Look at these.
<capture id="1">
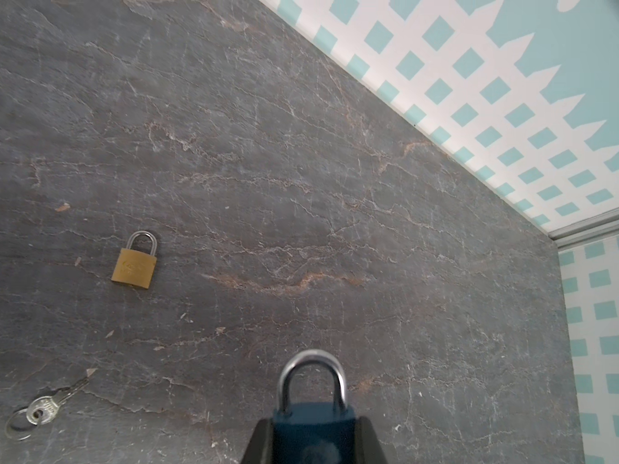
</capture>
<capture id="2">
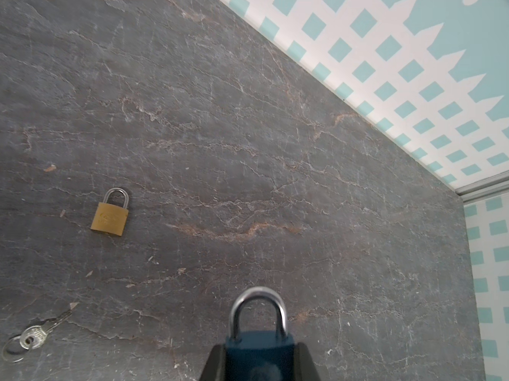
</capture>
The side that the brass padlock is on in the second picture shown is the left.
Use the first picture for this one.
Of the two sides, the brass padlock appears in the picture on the left.
